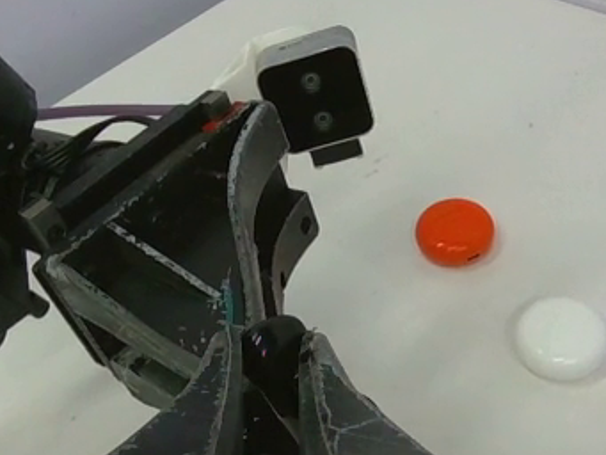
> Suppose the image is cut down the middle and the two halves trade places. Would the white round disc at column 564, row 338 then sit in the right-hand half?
no
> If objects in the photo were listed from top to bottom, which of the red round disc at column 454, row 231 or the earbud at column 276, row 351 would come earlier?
the red round disc
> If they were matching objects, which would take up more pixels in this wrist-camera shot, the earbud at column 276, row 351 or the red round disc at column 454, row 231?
the earbud
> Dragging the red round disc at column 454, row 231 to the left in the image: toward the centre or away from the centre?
toward the centre
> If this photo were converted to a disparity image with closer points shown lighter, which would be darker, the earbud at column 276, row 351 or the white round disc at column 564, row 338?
the white round disc
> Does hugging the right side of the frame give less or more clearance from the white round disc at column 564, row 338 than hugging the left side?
less
